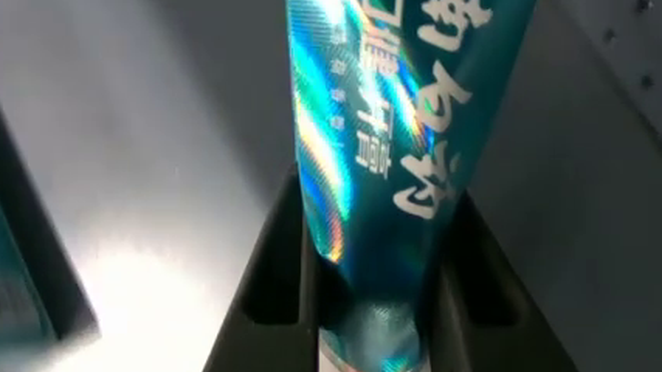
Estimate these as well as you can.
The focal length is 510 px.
The range from the camera to the spot at pixel column 39, row 123 is twenty-three centimetres.
Taking depth into account, the spot at pixel column 613, row 213 and the spot at pixel column 239, row 208 are seventeen centimetres apart.
The distance from the camera to the spot at pixel column 131, row 132 is twenty-four centimetres.
The camera sees the spot at pixel column 64, row 109 at a depth of twenty-three centimetres.
Between the spot at pixel column 64, row 109 and the spot at pixel column 50, row 354, the distance is eleven centimetres.
The range from the camera to the spot at pixel column 613, row 213 is twenty-two centimetres.
